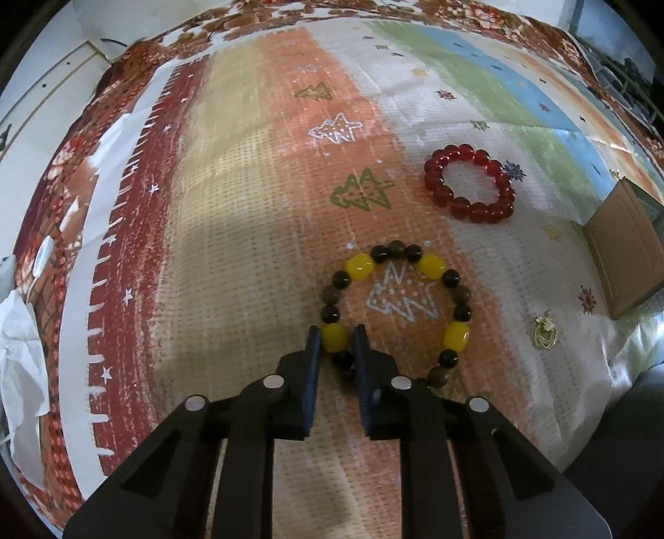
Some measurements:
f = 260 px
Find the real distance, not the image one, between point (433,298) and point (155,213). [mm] 203mm
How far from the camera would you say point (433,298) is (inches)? 4.8in
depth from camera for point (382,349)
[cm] 11.4cm
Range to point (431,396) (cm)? 6.8cm
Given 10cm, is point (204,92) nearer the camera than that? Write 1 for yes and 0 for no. 0
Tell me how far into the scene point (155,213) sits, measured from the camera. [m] 0.158m
